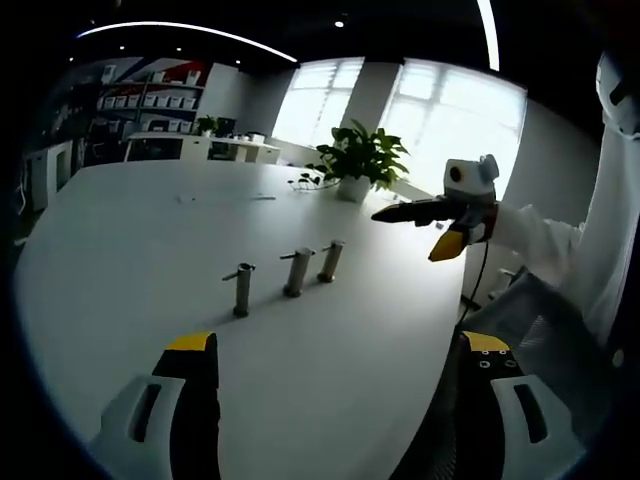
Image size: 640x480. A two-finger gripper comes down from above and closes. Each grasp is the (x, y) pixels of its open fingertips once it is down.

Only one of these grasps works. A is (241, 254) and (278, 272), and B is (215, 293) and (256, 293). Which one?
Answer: B

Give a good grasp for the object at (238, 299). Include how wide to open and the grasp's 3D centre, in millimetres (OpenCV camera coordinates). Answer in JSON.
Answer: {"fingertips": [[229, 281], [251, 302]], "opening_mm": 37, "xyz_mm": [-95, 49, 197]}

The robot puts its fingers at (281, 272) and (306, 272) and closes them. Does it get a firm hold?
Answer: No

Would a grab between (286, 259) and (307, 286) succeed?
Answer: Yes

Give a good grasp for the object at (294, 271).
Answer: [[286, 260], [304, 285]]

